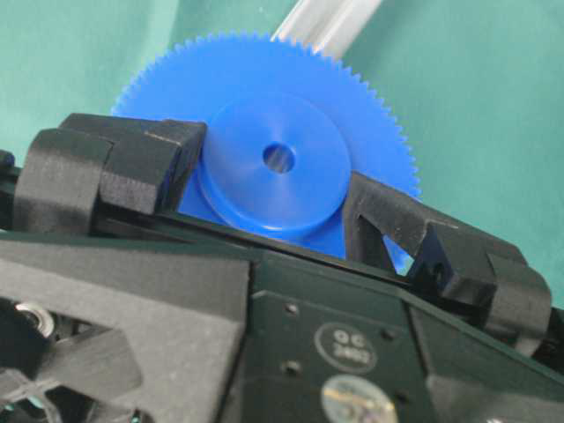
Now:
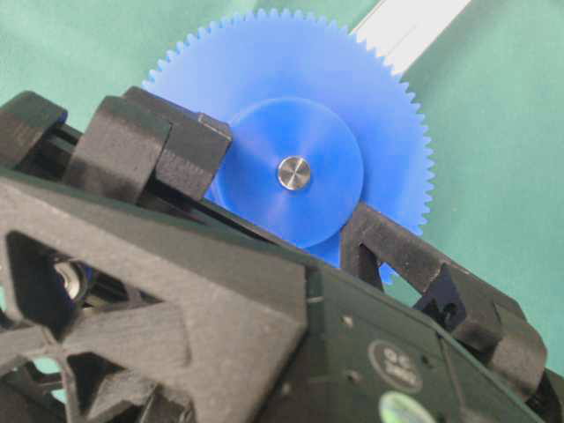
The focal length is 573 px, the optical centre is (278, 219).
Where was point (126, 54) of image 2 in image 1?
[69, 86]
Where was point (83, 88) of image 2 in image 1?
[25, 119]
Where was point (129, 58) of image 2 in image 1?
[72, 91]
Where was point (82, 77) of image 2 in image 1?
[23, 108]
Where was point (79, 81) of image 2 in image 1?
[21, 112]
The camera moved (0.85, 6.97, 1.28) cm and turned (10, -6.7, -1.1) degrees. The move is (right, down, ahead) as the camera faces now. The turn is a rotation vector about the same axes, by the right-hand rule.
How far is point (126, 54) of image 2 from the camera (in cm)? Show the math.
Same point in image 1: (69, 86)
Lens distortion: small
With the camera's turn undone = (69, 86) rotated by (-10, 6.7, 1.1) degrees = (148, 188)
Disparity in y = 188 - 54 = 134 px
Pixels from centre = 188 - 219 = -31 px
Depth = (focal length * move down - pixels from centre * move ahead) / disparity = (573 * 6.97 - (-31) * 1.28) / 134 = (3993.81 - (-39.68)) / 134 = 4033.49 / 134 = 30.1 cm
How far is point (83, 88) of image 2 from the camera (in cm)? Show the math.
Same point in image 1: (25, 119)
Lens distortion: small
With the camera's turn undone = (25, 119) rotated by (-10, 6.7, 1.1) degrees = (106, 218)
Disparity in y = 218 - 88 = 130 px
Pixels from centre = 218 - 219 = -1 px
Depth = (focal length * move down - pixels from centre * move ahead) / disparity = (573 * 6.97 - (-1) * 1.28) / 130 = (3993.81 - (-1.28)) / 130 = 3995.09 / 130 = 30.7 cm
